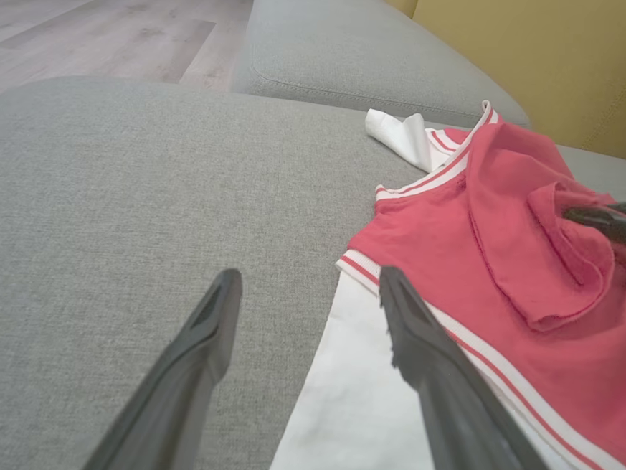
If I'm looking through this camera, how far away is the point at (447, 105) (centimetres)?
60.4 centimetres
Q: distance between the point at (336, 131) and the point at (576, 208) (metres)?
0.204 metres
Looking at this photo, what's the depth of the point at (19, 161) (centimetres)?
23.2 centimetres
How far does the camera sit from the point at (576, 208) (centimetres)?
24.0 centimetres
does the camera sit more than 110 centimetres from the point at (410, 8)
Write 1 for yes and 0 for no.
1
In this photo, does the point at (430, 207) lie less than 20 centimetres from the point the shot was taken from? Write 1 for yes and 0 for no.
0
